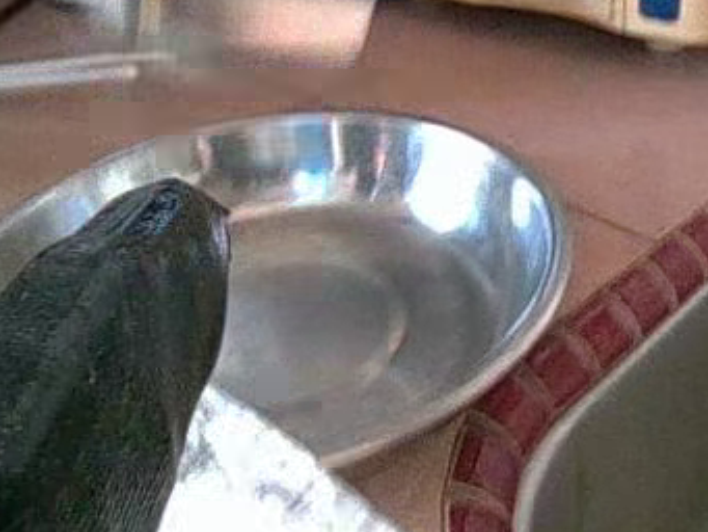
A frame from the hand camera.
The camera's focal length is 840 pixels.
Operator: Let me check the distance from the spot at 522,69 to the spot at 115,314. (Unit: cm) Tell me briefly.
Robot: The distance separating the spot at 522,69 and the spot at 115,314 is roughly 32 centimetres.
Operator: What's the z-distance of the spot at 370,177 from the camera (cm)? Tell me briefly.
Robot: The distance from the camera to the spot at 370,177 is 28 centimetres.
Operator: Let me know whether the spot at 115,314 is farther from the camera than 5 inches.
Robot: No.
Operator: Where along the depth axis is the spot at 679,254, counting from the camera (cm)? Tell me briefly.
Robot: The distance between the lens and the spot at 679,254 is 25 centimetres.
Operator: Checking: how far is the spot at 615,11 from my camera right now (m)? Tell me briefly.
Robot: Relative to the camera, the spot at 615,11 sits at a depth of 0.33 metres.
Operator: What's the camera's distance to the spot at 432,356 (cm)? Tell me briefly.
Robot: The spot at 432,356 has a depth from the camera of 22 centimetres.
